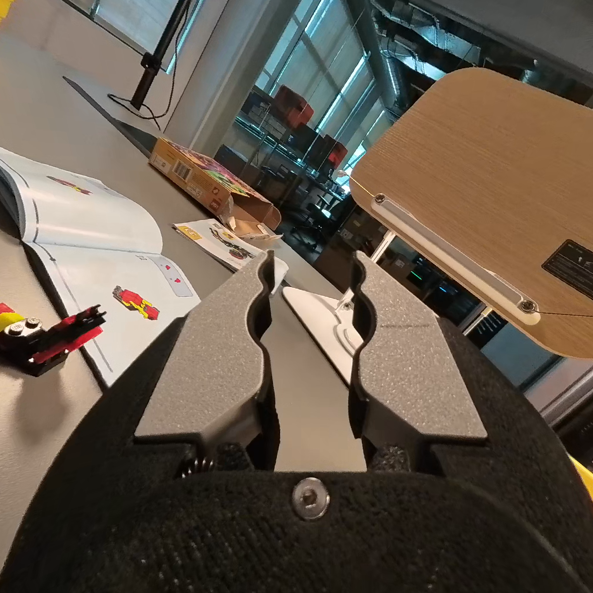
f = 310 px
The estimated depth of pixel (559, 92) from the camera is 286.3 cm.
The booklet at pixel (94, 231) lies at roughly 25.3 cm from the camera.
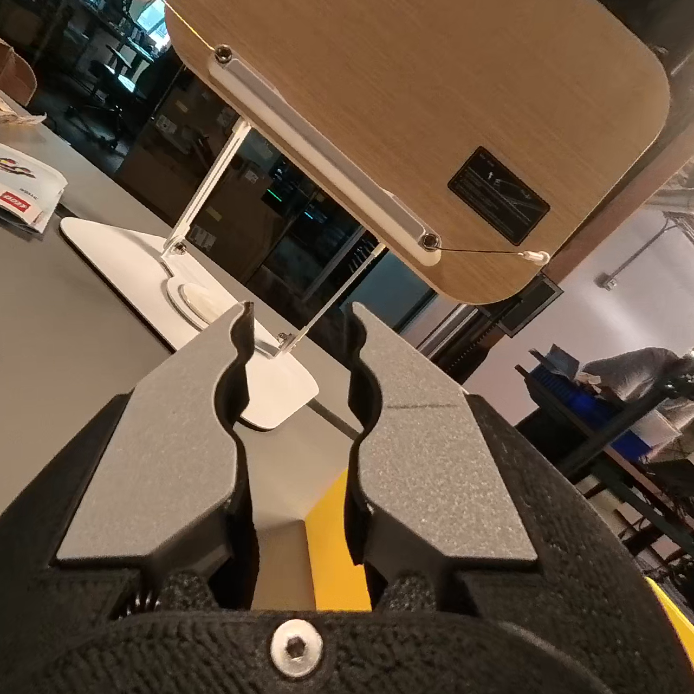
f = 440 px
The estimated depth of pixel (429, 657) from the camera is 5.1 cm.
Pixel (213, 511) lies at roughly 6.8 cm from the camera.
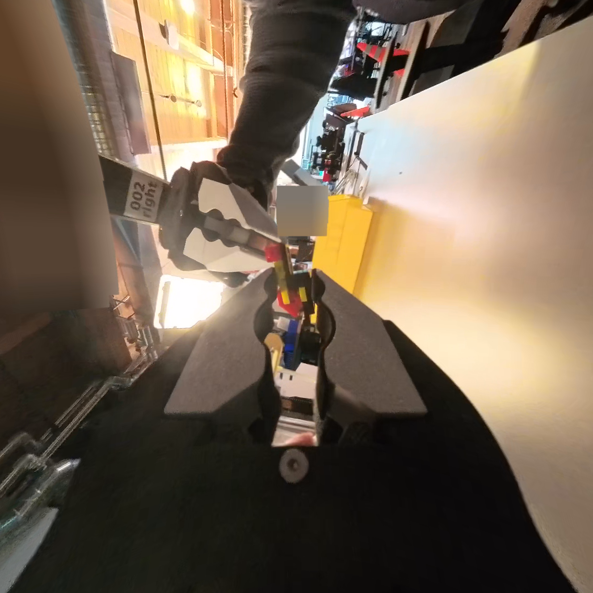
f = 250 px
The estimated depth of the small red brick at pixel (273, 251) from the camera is 13.1 cm.
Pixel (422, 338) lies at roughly 20.5 cm from the camera.
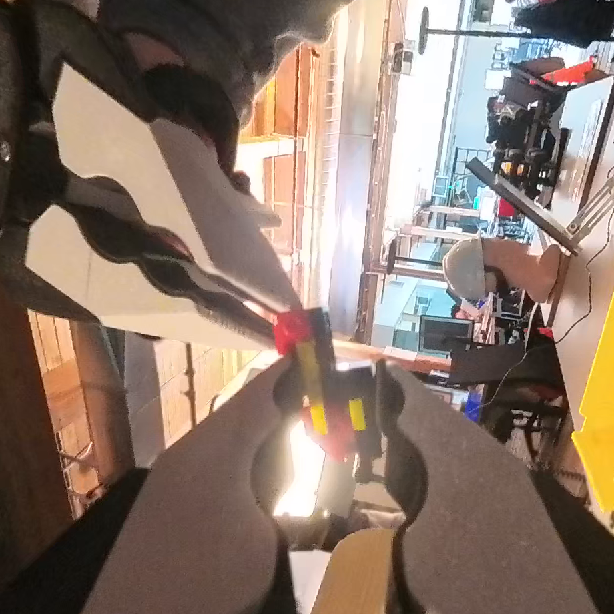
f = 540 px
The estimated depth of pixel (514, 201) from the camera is 115.6 cm.
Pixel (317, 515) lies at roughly 104.0 cm from the camera.
